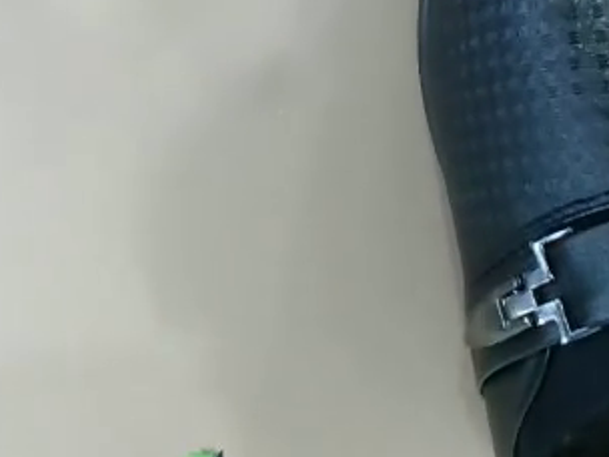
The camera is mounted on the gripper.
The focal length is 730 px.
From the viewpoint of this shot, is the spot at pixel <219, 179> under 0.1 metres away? No.
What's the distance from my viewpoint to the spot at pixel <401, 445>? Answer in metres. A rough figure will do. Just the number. 0.26
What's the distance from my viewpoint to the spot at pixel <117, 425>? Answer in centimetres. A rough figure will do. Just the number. 27
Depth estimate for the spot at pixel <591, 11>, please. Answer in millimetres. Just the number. 150
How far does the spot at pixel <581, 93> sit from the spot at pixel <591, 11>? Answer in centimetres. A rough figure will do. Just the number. 2
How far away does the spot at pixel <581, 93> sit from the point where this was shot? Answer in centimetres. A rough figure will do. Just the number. 15
